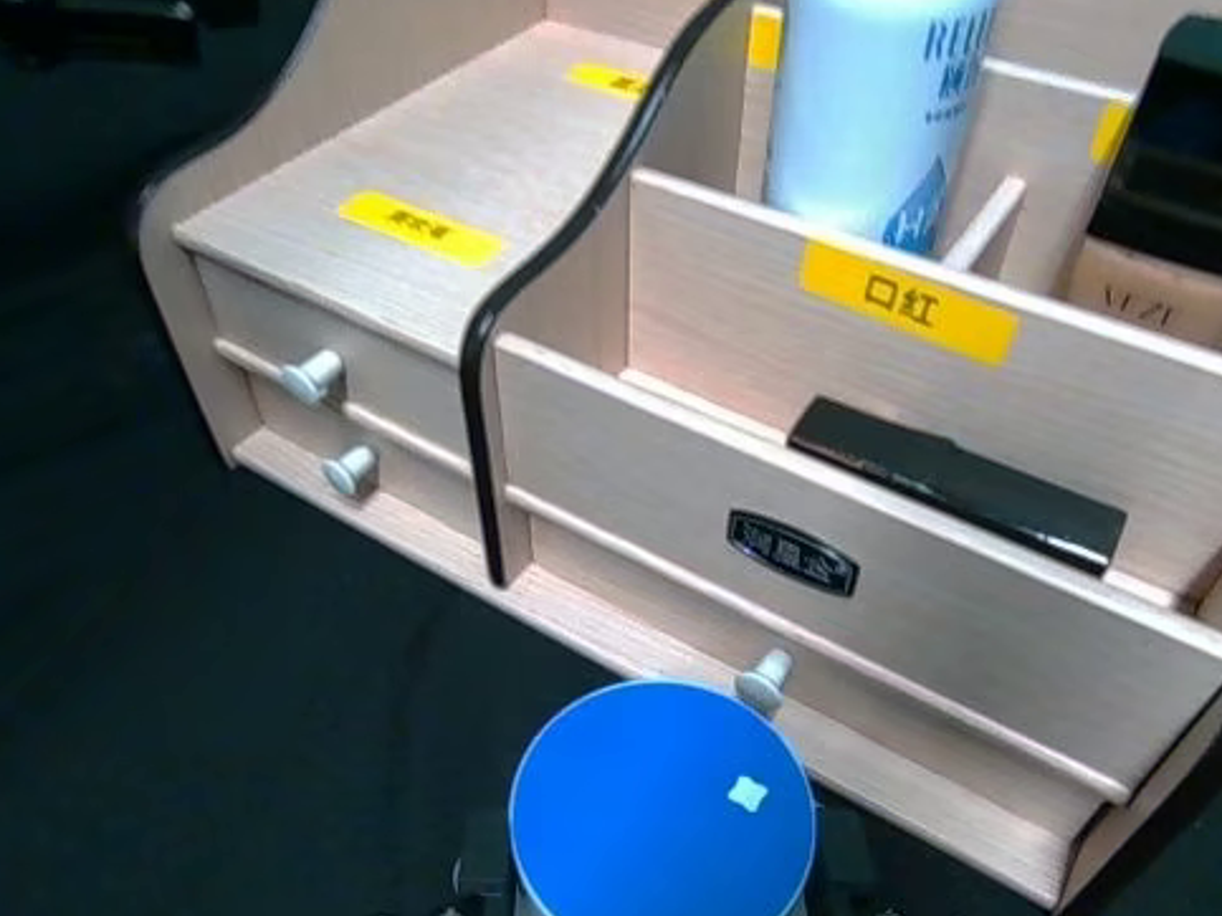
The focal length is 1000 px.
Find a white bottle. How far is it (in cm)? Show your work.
Location: (889, 16)
Edge pixels: (784, 48), (971, 92)
Span in pixels = √((971 − 784)² + (92 − 48)²) = 192 px
Actual span ≈ 4.0 cm
Distance = focal length × actual span ÷ span in pixels = 1000 × 4.0 ÷ 192 = 20.8 cm
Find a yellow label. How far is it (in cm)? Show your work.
Location: (901, 299)
Edge pixels: (804, 266), (1010, 342)
Span in pixels = √((1010 − 804)² + (342 − 266)²) = 220 px
Actual span ≈ 4.9 cm
Distance = focal length × actual span ÷ span in pixels = 1000 × 4.9 ÷ 220 = 22.3 cm
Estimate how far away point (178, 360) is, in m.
0.288
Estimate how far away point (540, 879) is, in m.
0.144
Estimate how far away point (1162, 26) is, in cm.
25.5
